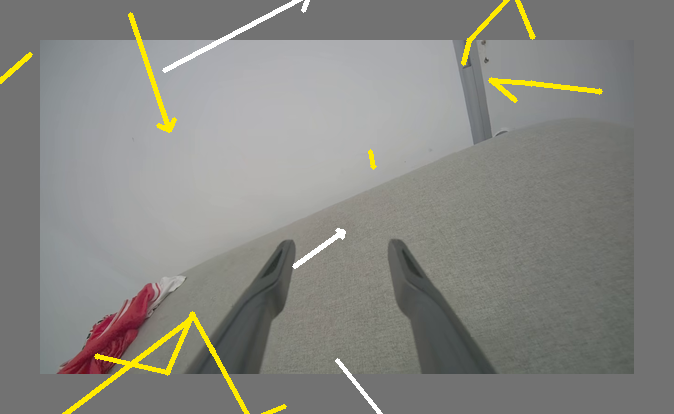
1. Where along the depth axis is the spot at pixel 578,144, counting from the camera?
30.2 centimetres
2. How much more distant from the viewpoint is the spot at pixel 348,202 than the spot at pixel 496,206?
18.9 centimetres
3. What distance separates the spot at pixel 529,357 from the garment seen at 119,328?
65.4 centimetres
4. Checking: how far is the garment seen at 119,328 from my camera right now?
44.2 centimetres
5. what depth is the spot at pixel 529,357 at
16.2 centimetres
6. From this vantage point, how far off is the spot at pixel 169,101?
54.6 centimetres
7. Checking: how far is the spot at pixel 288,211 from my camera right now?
69.6 centimetres
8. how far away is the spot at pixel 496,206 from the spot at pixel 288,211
54.0 centimetres
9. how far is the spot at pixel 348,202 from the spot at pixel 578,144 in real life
35.5 centimetres
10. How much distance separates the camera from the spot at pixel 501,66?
55.7 centimetres
